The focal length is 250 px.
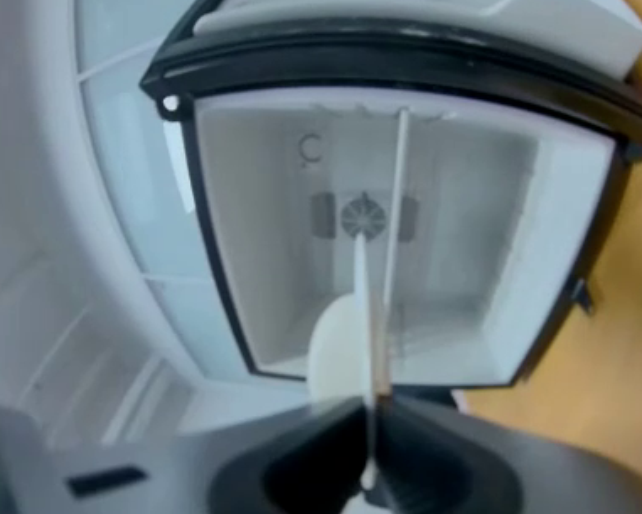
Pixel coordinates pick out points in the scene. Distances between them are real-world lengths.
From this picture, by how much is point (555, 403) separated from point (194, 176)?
1.739 feet

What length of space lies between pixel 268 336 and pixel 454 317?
0.343 m

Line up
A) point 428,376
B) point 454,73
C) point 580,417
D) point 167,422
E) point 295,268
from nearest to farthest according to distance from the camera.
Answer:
point 454,73 < point 580,417 < point 428,376 < point 295,268 < point 167,422

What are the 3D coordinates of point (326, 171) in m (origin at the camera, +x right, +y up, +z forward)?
(0.006, 0.143, 0.417)

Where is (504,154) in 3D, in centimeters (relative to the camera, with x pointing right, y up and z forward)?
(28.3, 17.1, 32.4)

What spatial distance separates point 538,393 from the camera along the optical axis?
0.870 feet

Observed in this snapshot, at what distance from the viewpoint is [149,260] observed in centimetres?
132.3

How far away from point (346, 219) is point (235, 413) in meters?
2.070

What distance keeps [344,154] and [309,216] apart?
12.8 cm

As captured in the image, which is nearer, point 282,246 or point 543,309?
point 543,309

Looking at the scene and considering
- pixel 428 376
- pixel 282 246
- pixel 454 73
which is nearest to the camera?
pixel 454 73

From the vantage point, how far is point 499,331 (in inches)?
13.28

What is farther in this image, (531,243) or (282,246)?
(282,246)

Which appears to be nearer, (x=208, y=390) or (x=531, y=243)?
(x=531, y=243)

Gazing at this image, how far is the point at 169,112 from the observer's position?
0.670 ft

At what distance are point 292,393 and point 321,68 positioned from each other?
6.823 ft

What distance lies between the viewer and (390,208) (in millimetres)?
416

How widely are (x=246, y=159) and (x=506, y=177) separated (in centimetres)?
39.0

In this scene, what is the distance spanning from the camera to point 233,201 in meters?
0.290

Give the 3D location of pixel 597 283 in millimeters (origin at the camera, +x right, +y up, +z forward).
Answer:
(318, -26, 189)

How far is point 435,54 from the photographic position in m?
0.132

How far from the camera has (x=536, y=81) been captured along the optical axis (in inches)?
4.74

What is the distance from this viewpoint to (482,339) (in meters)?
0.379
